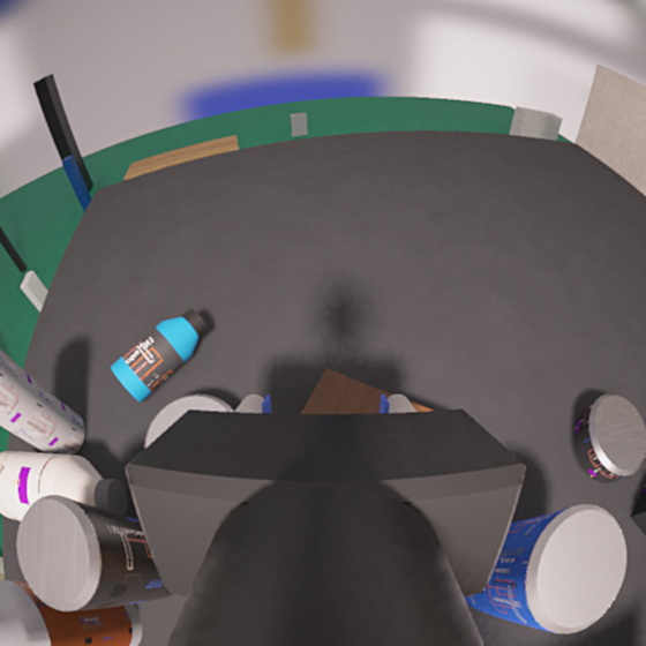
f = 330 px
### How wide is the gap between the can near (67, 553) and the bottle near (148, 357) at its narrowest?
4.3 inches

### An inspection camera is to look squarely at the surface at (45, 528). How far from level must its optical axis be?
90°

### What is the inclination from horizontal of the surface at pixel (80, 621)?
90°

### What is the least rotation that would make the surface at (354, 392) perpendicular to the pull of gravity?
0°

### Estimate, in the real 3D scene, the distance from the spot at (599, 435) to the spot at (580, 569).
6.3 inches

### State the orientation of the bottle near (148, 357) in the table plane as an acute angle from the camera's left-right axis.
51°

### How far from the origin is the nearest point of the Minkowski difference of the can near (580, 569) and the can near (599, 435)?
3.4 inches

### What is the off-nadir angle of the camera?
38°

